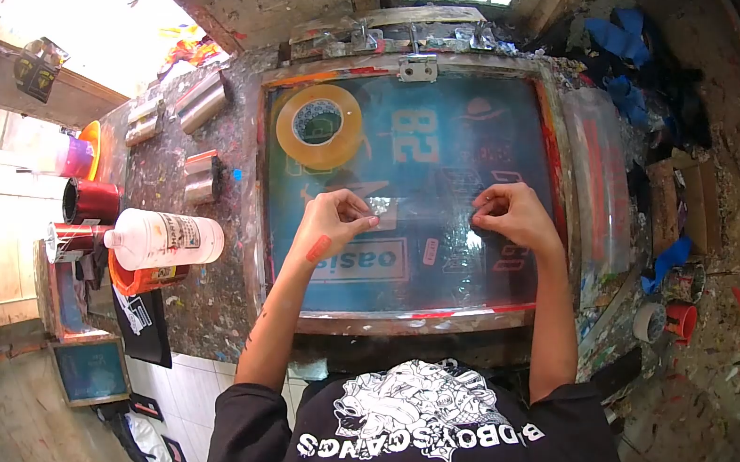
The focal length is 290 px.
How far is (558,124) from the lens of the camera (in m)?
0.394

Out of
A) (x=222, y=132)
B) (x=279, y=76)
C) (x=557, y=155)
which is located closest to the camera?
(x=557, y=155)

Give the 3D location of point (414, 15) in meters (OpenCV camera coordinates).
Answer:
(0.090, -0.436, 0.462)

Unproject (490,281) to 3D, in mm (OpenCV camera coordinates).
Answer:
(194, 81, 435)

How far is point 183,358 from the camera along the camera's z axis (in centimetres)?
115.1

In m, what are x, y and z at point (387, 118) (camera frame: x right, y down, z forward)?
(0.029, -0.188, 0.458)

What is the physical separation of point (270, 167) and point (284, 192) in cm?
5.3

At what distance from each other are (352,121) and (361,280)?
0.820 feet

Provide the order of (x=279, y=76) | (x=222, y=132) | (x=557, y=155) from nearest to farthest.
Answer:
(x=557, y=155) < (x=279, y=76) < (x=222, y=132)

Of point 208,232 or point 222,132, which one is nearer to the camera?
point 208,232

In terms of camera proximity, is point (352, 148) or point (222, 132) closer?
point (352, 148)

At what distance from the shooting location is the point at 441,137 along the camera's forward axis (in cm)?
45.0

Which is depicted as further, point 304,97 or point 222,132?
point 222,132

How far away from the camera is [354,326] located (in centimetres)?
42.1

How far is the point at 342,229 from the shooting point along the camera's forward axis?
1.280ft

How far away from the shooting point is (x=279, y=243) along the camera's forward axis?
0.472 m

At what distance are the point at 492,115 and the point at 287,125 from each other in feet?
1.128

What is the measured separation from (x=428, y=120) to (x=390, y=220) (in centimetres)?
18.0

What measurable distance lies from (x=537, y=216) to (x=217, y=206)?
0.529m

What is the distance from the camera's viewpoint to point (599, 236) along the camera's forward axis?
0.415 m

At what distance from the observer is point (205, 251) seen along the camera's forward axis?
0.428 meters

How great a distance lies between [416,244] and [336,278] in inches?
5.48

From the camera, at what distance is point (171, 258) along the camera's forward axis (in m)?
0.348
